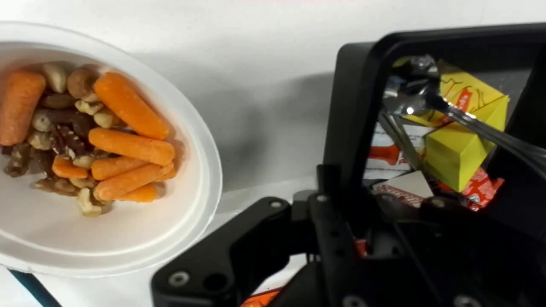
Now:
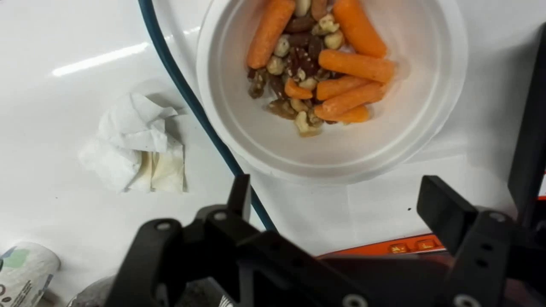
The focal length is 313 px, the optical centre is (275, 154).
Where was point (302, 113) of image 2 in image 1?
[84, 190]
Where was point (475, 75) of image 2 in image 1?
[266, 153]
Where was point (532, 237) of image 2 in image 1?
on the gripper
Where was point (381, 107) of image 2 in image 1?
[174, 184]
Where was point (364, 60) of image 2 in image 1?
[137, 143]
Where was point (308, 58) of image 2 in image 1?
[74, 136]
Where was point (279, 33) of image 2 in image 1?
[27, 110]
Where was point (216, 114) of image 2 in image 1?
out of view
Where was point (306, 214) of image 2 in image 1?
[122, 288]
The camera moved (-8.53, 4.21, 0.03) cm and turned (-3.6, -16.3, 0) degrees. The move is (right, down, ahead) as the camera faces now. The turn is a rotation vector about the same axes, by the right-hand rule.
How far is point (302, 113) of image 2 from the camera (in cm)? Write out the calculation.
In image 1: (84, 190)
Lens distortion: small
Without the rotation = (84, 190) rotated by (3.6, 16.3, 0) degrees = (191, 167)
Shift in x = 191 - 302 = -111 px
Pixels from centre = 191 - 275 = -84 px
Depth = (focal length * move right - pixels from centre * move ahead) / shift = (313 * (-8.53) - (-84) * 0.03) / (-111) = (-2669.89 - (-2.52)) / (-111) = -2667.37 / (-111) = 24.0 cm
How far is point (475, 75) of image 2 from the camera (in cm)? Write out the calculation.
In image 1: (266, 153)
Lens distortion: small
Without the rotation = (266, 153) rotated by (3.6, 16.3, 0) degrees = (357, 133)
Shift in x = 357 - 475 = -118 px
Pixels from centre = 357 - 275 = 82 px
Depth = (focal length * move right - pixels from centre * move ahead) / shift = (313 * (-8.53) - 82 * 0.03) / (-118) = (-2669.89 - 2.46) / (-118) = -2672.35 / (-118) = 22.6 cm
